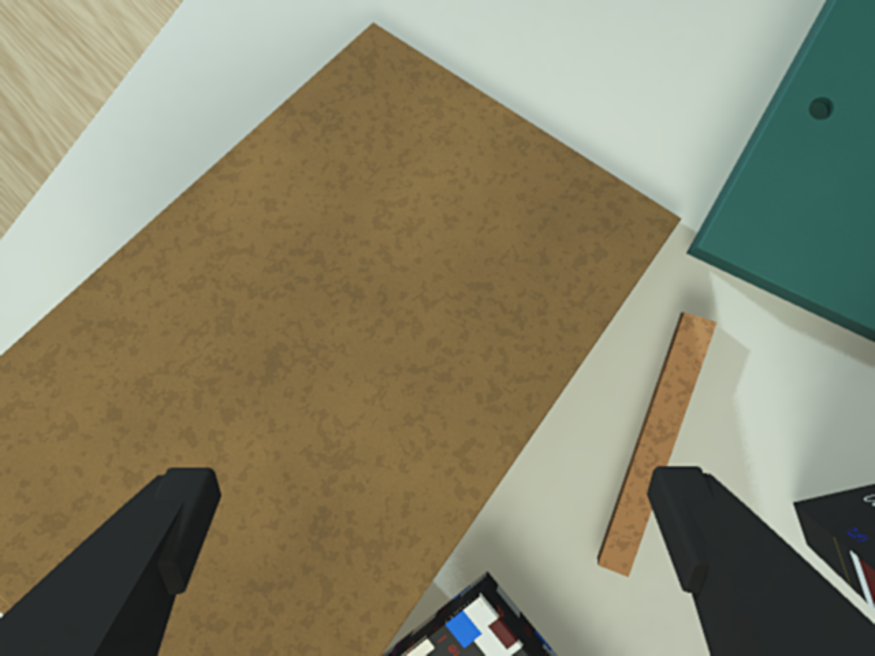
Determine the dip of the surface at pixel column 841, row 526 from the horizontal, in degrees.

90 degrees

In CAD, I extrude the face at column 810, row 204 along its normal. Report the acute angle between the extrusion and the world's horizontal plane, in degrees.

90 degrees

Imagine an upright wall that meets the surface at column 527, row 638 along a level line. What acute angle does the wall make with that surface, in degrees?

1 degree

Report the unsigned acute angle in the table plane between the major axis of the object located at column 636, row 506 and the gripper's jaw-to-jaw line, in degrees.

72 degrees

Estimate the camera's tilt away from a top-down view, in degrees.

12 degrees

